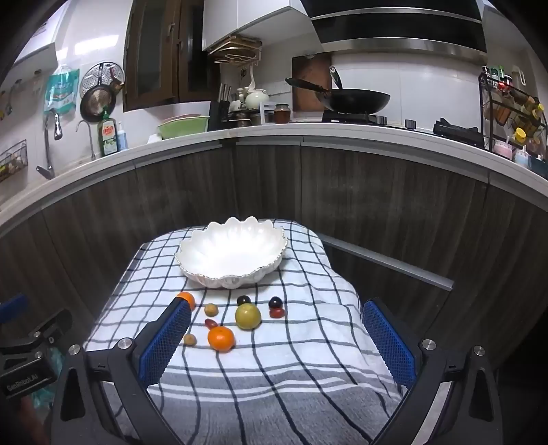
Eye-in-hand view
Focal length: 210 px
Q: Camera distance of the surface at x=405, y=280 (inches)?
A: 22.8in
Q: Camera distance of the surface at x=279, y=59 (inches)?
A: 40.4in
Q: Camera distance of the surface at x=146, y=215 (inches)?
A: 26.9in
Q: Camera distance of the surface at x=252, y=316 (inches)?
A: 13.6in
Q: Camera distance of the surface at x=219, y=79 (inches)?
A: 48.8in
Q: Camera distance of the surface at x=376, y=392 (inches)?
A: 8.2in
